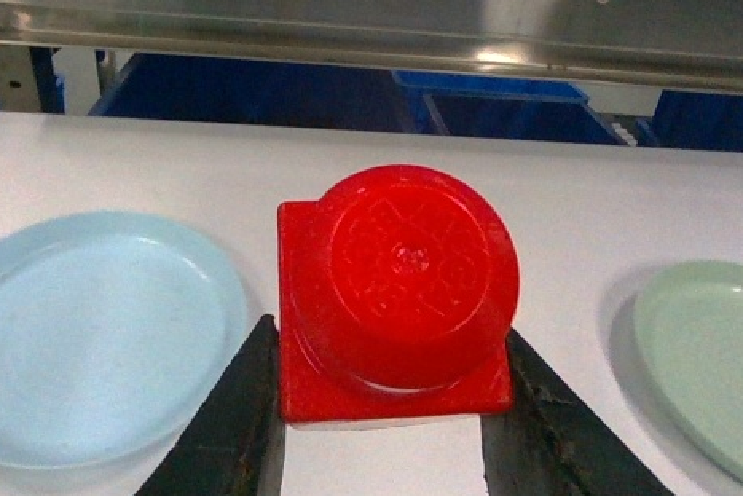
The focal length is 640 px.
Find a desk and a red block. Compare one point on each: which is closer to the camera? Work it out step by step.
Desk: at (568, 211), depth ≈ 52.2 cm
Red block: at (394, 294), depth ≈ 7.4 cm
Comparison: 7.4 < 52.2
Closer to the camera: red block
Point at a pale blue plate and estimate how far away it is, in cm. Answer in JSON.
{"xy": [82, 332], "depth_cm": 37.8}
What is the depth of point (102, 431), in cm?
33.0
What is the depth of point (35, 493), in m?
0.302
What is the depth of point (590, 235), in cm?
50.1
